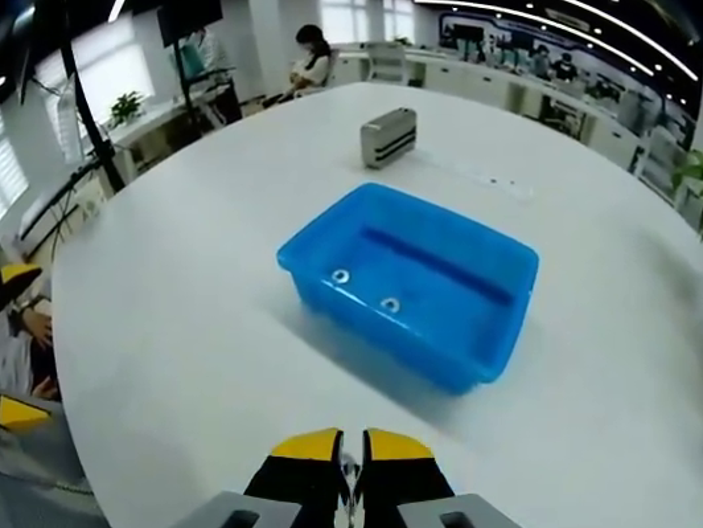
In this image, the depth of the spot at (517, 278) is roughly 0.20 metres.
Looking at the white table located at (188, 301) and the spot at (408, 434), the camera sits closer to the spot at (408, 434).
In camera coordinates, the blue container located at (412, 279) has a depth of 0.24 metres.
